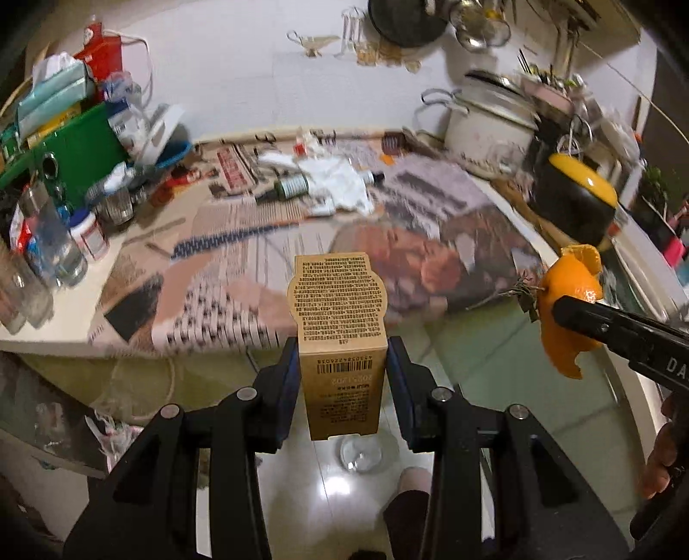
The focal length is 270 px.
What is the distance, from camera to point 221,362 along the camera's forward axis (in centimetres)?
38.7

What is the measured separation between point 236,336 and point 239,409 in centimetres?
22.7

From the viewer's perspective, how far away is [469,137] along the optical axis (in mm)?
557

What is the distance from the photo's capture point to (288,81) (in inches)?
20.60

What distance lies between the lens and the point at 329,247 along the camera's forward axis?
0.371 metres

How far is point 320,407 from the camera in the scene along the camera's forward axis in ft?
0.385

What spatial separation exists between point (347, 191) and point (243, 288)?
25.0 centimetres

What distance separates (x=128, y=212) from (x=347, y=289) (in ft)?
1.499

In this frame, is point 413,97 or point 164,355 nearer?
point 164,355

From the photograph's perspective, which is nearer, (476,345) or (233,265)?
(233,265)

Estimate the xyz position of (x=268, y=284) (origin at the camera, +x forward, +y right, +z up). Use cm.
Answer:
(31.9, -9.5, -0.8)

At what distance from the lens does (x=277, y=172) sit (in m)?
0.521

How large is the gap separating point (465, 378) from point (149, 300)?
1001mm

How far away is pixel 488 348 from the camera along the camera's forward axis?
0.664 metres

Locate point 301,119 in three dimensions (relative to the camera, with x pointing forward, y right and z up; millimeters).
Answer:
(613, -117, 423)

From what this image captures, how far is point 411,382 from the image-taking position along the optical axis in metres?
0.083

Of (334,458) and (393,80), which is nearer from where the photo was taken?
(393,80)

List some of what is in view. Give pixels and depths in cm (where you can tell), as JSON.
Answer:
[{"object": "yellow lid", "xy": [583, 178]}, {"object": "white bench", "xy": [52, 328]}, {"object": "small dark bottle", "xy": [293, 188], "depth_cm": 42.2}, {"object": "white rice cooker", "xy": [491, 125], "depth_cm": 49.6}, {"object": "pale glossy floor", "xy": [327, 483], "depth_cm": 71.3}, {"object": "green box", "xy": [82, 147]}]
